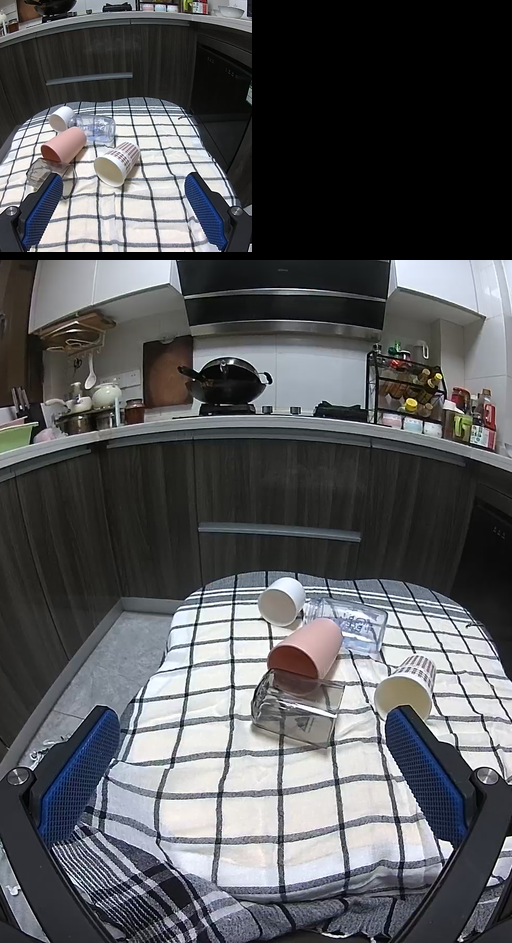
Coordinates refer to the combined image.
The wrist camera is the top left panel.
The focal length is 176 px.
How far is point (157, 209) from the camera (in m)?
0.304
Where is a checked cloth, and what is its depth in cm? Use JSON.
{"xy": [149, 228], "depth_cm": 27.3}
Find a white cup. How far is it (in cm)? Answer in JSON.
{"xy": [61, 118], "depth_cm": 48.7}
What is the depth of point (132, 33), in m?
0.937
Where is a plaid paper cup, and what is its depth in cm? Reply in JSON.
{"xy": [117, 163], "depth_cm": 32.3}
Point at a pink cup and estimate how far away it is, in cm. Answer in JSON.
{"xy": [63, 144], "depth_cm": 38.2}
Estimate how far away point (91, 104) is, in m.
0.658
